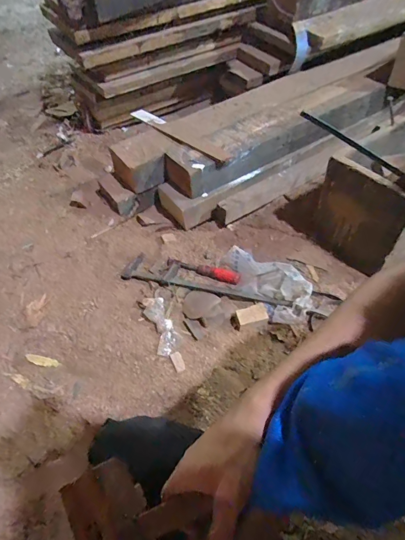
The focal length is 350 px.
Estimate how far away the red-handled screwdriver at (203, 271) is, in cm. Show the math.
Opposite edges: (168, 259), (240, 279)
Physical span across the line of sight ~ 16.4 cm
Span in pixels = sqrt((240 - 168)**2 + (279 - 259)**2) = 75 px
Depth = focal length * physical span / span in pixels = 350 * 16.4 / 75 = 76.5 cm
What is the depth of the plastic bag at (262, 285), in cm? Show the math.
Opposite edges: (228, 250), (304, 318)
Physical span across the line of sight ~ 20.6 cm
Span in pixels = sqrt((304 - 228)**2 + (318 - 250)**2) = 102 px
Depth = focal length * physical span / span in pixels = 350 * 20.6 / 102 = 70.7 cm
